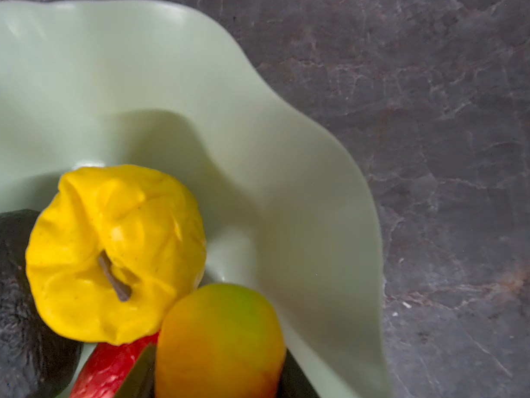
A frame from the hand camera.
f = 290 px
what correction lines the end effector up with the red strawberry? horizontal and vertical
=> left by 5.1 centimeters, down by 3.1 centimeters
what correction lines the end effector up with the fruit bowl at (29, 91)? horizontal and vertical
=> left by 8.0 centimeters, up by 7.0 centimeters
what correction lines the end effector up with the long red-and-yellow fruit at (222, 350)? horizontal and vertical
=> left by 0.1 centimeters, up by 2.2 centimeters
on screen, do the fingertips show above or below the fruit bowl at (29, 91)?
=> below
